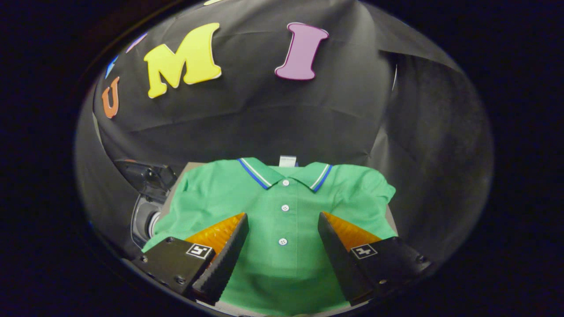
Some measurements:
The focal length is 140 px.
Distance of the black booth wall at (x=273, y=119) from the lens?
0.555m.
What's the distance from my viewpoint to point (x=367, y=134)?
0.498m.
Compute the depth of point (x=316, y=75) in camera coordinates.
0.406m.
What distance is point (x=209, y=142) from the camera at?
0.597m.
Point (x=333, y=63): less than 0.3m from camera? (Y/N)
N.
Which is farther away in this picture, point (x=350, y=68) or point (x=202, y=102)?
Point (x=202, y=102).
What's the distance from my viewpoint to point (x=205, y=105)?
0.453m.
